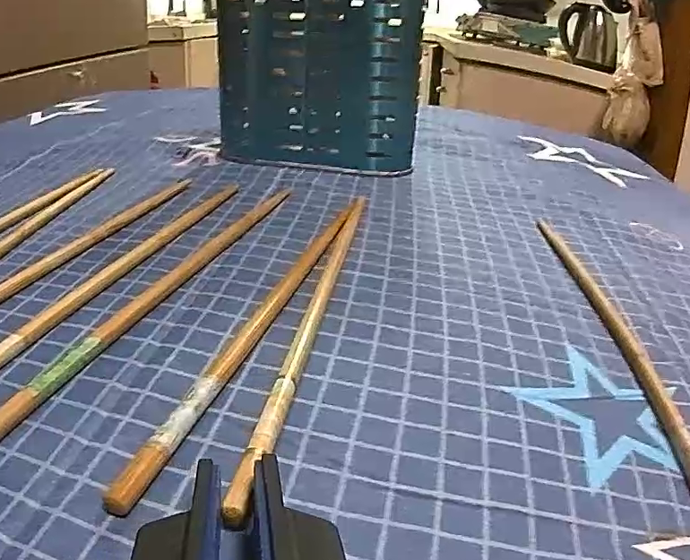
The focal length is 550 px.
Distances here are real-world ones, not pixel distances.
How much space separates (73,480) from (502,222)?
27.5 centimetres

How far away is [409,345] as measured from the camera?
0.20 m

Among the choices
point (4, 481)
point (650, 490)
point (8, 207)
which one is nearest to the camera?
point (4, 481)

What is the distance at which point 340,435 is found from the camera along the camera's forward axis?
0.496ft

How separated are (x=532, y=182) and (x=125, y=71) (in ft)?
3.21

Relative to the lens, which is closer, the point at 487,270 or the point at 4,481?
the point at 4,481

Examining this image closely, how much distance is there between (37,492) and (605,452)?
0.16 m

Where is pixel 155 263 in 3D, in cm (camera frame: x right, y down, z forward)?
(-8.4, -0.8, 23.7)

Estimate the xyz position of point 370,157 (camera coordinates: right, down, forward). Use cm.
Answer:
(1.9, -8.5, 38.0)

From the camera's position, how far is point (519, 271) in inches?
10.42

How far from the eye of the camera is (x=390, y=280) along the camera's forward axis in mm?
241

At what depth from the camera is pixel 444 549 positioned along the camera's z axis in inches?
4.69

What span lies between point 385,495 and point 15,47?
936 mm

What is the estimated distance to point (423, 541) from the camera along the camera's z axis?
12.1 centimetres

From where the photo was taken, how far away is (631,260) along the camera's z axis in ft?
0.98

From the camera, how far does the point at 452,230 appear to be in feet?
0.99

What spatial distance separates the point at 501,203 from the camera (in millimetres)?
358

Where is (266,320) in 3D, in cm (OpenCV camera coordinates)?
(-2.8, 1.4, 19.5)

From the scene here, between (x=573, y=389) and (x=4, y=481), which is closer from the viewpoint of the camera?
(x=4, y=481)

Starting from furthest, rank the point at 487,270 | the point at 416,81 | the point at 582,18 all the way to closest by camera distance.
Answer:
the point at 582,18, the point at 416,81, the point at 487,270

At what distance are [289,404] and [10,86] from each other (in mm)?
872

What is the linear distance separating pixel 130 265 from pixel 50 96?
2.709 ft

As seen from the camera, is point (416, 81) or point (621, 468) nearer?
point (621, 468)
